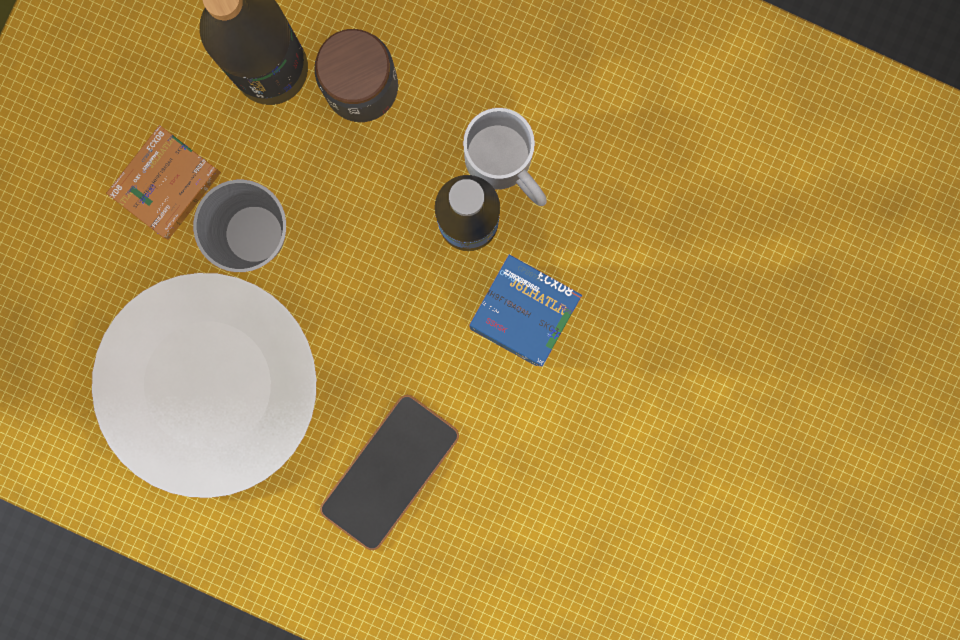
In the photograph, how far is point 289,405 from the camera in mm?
1558

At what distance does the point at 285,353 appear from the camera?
61.42 inches

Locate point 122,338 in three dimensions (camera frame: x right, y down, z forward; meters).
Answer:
(-0.353, 0.018, 1.556)

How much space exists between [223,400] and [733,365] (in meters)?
0.509

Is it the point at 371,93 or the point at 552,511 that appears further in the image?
the point at 552,511

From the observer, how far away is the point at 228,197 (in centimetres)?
151.7

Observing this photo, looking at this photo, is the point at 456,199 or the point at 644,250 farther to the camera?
the point at 644,250

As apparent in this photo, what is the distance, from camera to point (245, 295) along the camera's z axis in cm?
155.6

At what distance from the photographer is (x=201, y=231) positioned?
149.2cm

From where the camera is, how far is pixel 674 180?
1577mm

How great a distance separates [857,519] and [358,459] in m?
0.499

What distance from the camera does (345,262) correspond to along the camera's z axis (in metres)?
1.575

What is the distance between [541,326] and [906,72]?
0.490m

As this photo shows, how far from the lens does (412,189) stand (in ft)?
5.174

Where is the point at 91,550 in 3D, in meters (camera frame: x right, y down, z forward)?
(-0.565, 0.335, 2.295)

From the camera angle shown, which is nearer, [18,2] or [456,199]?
[456,199]

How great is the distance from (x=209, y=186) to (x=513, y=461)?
40.8cm

